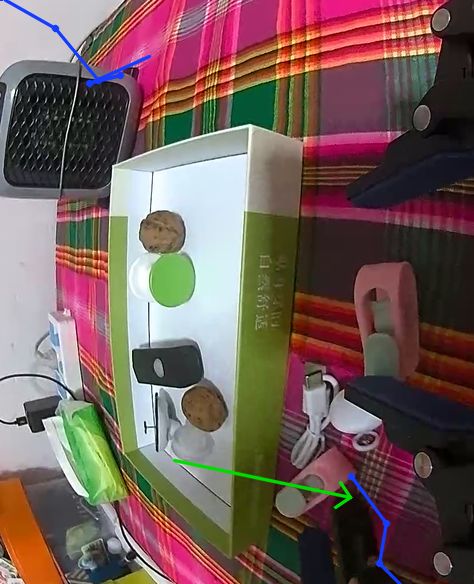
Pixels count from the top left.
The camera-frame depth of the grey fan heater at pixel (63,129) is 0.237m.
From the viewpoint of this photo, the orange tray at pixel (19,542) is 0.393m away.
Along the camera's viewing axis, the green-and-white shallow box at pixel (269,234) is 0.150m out.
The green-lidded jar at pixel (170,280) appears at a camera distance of 0.215m.
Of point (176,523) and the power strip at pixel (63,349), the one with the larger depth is the power strip at pixel (63,349).
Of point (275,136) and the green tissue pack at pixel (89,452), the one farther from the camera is the green tissue pack at pixel (89,452).
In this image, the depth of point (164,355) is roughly 0.226m.
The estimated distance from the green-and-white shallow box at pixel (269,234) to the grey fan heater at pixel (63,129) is 0.205m.
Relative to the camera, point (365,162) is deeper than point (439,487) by 0.074m.
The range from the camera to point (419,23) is 0.104m.
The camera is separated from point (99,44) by 0.383m.
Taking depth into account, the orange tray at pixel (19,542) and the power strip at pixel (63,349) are 0.355m apart.
